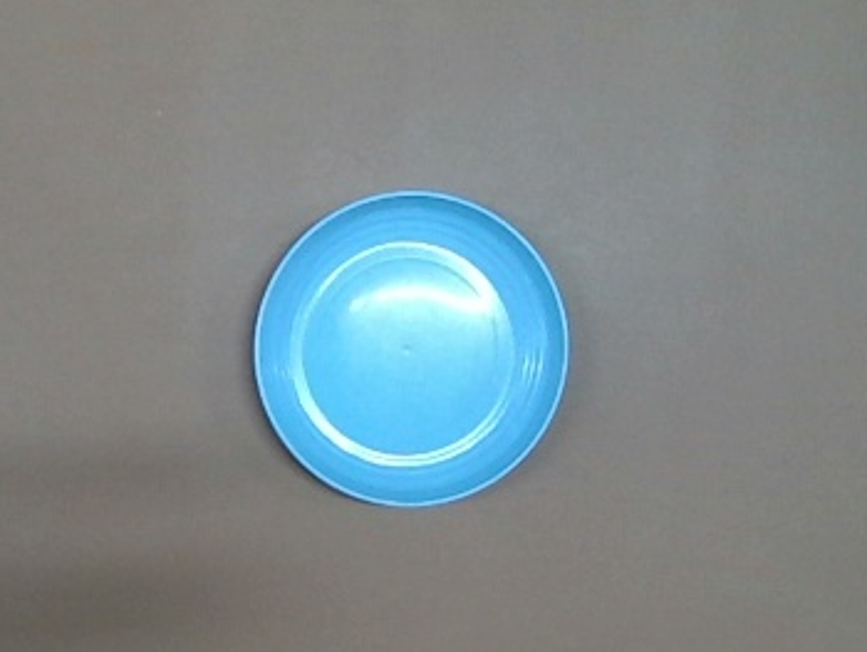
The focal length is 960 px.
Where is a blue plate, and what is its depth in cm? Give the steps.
Location: (414, 345)
Endpoints: (411, 192), (411, 504)
Span in pixels = 504 - 192 = 312 px
Physical span ≈ 19.7 cm
Depth = focal length · physical span / span in pixels = 960 · 19.7 / 312 = 60.6 cm
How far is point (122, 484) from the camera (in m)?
0.635
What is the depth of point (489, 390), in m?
0.622
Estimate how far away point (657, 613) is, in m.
0.644
